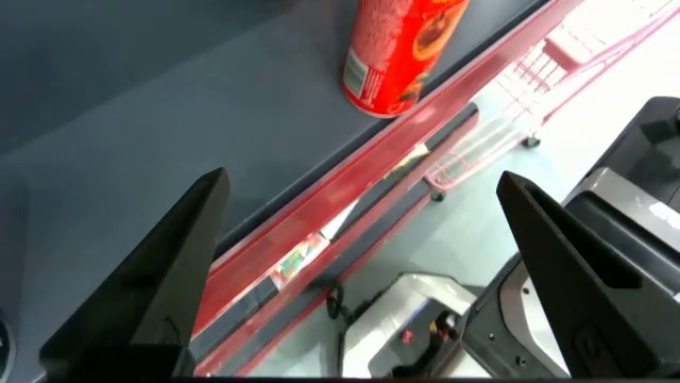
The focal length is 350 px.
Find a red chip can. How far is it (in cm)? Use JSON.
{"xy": [405, 28], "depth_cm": 20.4}
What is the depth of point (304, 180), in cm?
24.5
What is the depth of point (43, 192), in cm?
21.8
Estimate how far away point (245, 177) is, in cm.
23.9
